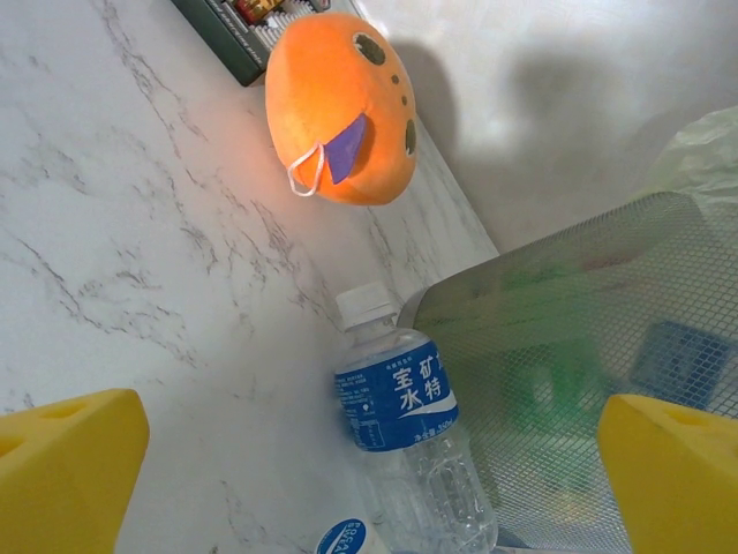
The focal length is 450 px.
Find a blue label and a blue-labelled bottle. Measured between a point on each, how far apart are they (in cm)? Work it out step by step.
Blue label: at (398, 401), depth: about 23.6 cm
Blue-labelled bottle: at (427, 502), depth: about 23.8 cm
Gap across the image: about 5.7 cm
Depth gap = 23.8 - 23.6 = 0.2 cm
Total distance = sqrt(gap across the image^2 + depth gap^2) = sqrt(5.7^2 + 0.2^2) = 5.7 cm
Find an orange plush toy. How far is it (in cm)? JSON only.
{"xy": [339, 91], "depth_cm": 23.8}
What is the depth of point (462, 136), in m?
0.56
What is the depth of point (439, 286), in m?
0.37
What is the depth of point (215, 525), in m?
0.19
